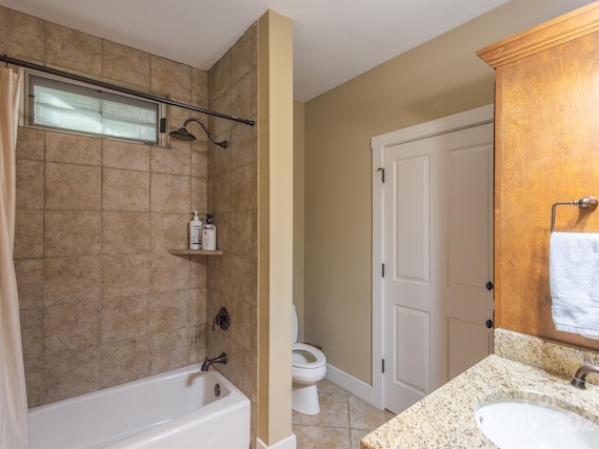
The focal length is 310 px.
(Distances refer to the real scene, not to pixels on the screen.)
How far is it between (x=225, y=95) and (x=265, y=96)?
1.69 ft

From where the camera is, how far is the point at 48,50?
177 cm

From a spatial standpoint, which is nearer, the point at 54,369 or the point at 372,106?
the point at 54,369

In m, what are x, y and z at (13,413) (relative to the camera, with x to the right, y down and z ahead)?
(-1.15, 0.76, 1.23)

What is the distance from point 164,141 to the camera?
2174mm

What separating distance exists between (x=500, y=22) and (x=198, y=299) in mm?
2514

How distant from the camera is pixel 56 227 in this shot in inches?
70.1

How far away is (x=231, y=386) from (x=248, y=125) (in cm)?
161

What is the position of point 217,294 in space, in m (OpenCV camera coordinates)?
(-0.58, 0.50, 2.19)

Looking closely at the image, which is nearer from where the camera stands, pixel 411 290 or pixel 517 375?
pixel 517 375

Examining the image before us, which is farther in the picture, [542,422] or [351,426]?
[351,426]

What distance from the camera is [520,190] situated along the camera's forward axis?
1.24 metres

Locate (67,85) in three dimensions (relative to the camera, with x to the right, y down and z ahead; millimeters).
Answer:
(-1406, -843, 1871)

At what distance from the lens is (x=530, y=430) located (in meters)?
0.97

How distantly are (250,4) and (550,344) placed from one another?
6.72 ft

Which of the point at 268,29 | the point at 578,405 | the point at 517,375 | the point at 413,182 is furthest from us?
the point at 413,182

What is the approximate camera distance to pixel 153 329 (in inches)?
82.7

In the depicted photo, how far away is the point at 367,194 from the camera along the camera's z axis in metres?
2.41

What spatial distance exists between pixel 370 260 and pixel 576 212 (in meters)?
1.40

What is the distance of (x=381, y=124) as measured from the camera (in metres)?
2.28

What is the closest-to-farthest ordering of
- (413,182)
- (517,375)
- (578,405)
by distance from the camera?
1. (578,405)
2. (517,375)
3. (413,182)

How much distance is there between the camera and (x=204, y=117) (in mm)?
2327

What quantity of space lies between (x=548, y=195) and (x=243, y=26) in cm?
177
